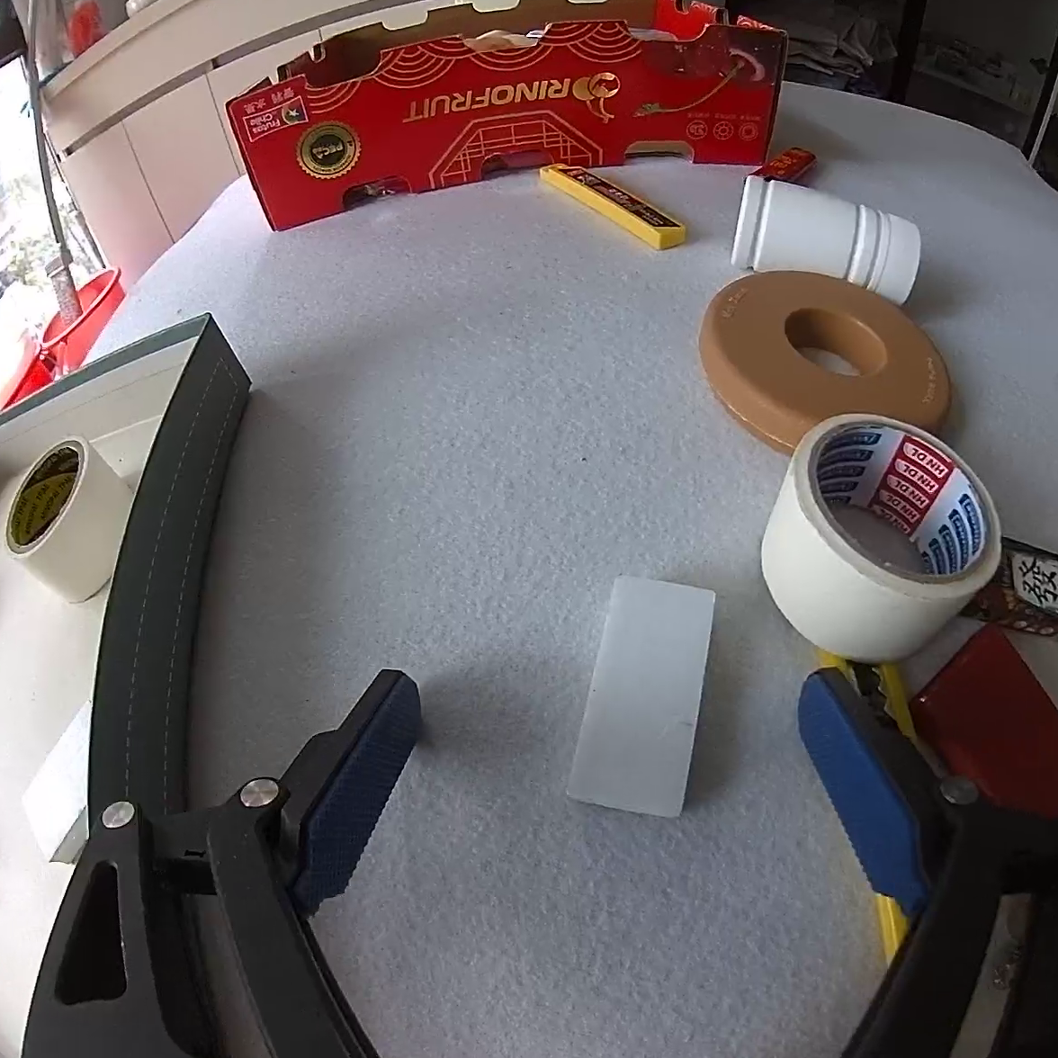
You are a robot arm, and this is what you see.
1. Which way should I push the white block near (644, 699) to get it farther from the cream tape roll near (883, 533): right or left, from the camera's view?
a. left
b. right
a
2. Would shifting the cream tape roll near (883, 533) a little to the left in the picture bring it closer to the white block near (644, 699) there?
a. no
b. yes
b
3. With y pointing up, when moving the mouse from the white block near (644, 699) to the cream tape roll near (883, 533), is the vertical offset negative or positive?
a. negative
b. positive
b
